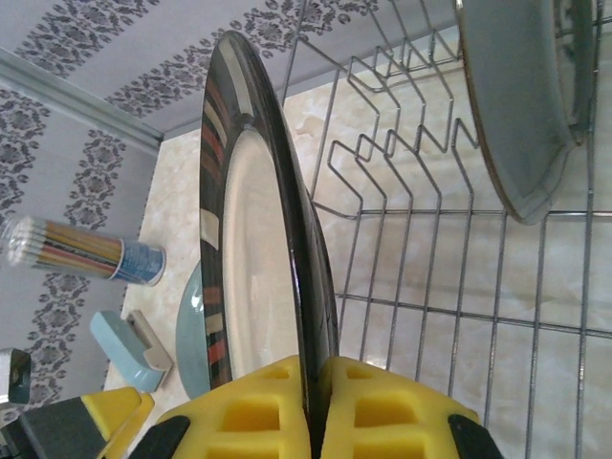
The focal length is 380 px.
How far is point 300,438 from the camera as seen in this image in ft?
0.187

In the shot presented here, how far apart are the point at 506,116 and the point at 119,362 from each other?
529mm

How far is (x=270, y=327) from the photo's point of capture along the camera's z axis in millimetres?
198

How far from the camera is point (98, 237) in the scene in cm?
52.6

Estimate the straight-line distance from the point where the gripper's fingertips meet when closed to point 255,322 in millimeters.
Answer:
124

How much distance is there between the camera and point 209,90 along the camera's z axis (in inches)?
6.99

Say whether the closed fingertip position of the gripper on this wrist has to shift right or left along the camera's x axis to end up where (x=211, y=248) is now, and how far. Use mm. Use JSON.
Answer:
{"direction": "left", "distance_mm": 64}

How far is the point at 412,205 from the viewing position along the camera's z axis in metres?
0.356

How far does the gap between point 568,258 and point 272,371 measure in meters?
0.273

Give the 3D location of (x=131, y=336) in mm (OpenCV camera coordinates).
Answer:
(-248, 146, 531)

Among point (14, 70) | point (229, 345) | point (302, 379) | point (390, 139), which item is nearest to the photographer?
point (302, 379)

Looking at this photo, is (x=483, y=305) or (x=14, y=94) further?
(x=14, y=94)

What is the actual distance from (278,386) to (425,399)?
0.028 metres

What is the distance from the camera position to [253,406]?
2.74 inches

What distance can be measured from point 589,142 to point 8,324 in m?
0.755

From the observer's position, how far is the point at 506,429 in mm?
264

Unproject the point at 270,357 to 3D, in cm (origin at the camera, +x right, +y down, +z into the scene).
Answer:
(-1.9, 6.5, 19.9)

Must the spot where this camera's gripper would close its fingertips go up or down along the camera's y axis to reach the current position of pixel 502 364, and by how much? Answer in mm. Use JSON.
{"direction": "down", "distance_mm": 62}

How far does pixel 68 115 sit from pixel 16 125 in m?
0.081

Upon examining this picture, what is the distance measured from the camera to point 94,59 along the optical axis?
1.795 feet

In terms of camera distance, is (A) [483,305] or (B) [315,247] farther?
(A) [483,305]

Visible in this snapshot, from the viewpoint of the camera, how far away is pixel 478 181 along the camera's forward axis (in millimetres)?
324

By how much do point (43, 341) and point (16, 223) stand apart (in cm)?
23.8

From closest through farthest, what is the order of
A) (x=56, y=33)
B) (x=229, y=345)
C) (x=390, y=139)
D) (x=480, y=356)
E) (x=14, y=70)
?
(x=229, y=345), (x=480, y=356), (x=390, y=139), (x=56, y=33), (x=14, y=70)

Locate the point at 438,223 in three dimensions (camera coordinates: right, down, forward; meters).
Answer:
(0.118, -0.009, 0.335)

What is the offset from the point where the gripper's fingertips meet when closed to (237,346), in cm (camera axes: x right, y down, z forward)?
(-4.3, 3.4, 13.8)

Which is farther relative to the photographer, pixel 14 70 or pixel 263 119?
pixel 14 70
